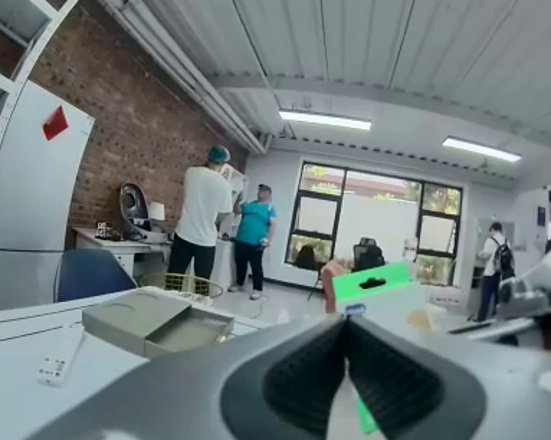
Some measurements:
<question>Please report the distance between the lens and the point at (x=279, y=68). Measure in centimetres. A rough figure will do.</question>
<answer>237 cm</answer>
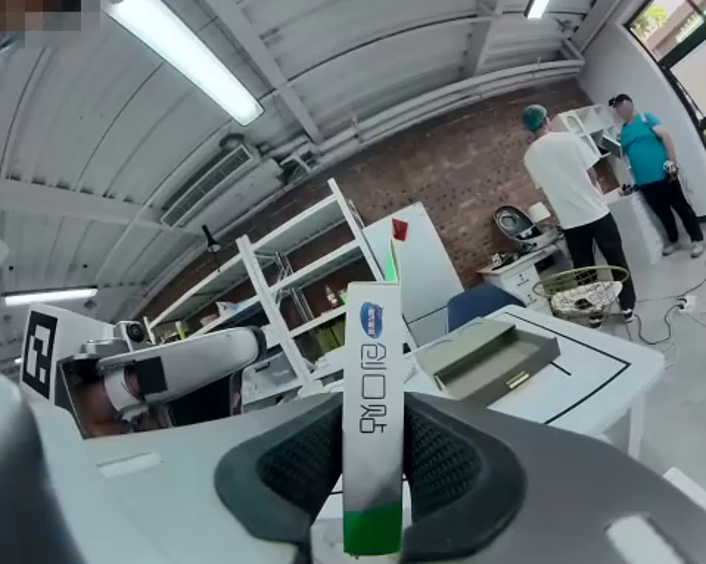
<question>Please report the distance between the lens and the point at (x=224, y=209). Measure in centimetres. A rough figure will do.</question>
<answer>240 cm</answer>
